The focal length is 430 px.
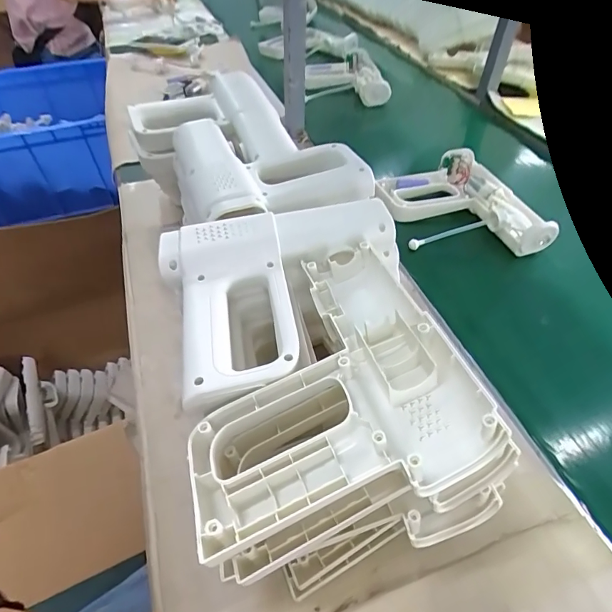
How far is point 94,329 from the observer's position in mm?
1190

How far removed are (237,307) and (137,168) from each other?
447 millimetres

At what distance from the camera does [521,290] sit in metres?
0.634

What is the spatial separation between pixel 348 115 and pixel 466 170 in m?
0.479

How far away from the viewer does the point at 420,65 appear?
109.7 cm

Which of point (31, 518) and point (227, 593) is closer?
point (227, 593)

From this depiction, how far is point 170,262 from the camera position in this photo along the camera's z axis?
0.353 m

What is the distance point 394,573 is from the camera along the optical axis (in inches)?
12.96

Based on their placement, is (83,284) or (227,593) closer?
(227,593)

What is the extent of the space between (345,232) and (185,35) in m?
1.174

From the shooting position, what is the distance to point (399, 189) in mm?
664

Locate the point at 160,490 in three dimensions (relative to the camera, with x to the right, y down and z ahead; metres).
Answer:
(-0.124, 0.158, 0.371)

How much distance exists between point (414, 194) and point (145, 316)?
0.427 metres

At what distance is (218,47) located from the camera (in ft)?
3.749

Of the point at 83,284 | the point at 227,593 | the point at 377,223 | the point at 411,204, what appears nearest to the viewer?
the point at 227,593

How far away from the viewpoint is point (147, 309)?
0.518 metres

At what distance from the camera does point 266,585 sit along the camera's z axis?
324 mm

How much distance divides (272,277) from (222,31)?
1.279 m

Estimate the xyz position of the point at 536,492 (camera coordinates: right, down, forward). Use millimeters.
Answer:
(191, 155, 360)

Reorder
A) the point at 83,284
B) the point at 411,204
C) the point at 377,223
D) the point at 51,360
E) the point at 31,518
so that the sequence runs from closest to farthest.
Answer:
the point at 377,223
the point at 411,204
the point at 31,518
the point at 83,284
the point at 51,360

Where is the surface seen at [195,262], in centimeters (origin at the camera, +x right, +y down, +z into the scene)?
(-9.0, -3.5, 35.3)

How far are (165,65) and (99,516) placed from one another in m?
1.006
